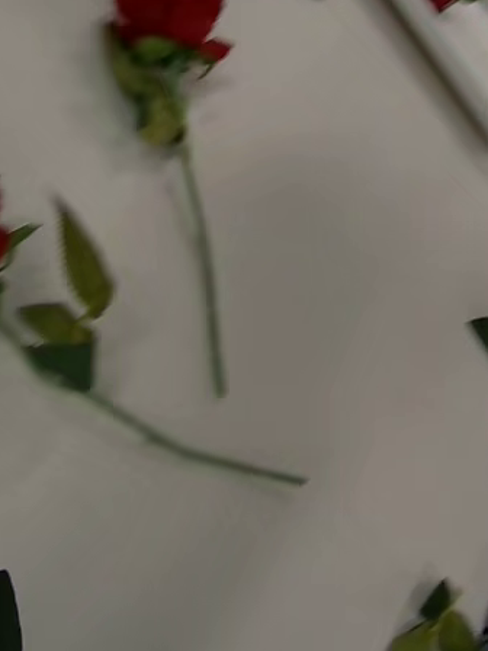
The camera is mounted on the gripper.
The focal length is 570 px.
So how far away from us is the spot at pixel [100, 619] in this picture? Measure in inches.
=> 12.6 inches.
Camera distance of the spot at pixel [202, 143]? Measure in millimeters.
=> 438 millimeters.
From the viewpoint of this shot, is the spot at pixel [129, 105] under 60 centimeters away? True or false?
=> True.
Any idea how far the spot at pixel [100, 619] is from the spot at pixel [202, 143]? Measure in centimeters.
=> 32.8 centimeters.
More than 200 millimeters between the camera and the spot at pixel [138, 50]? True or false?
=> True.
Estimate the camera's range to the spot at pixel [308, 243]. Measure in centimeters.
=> 47.1 centimeters.
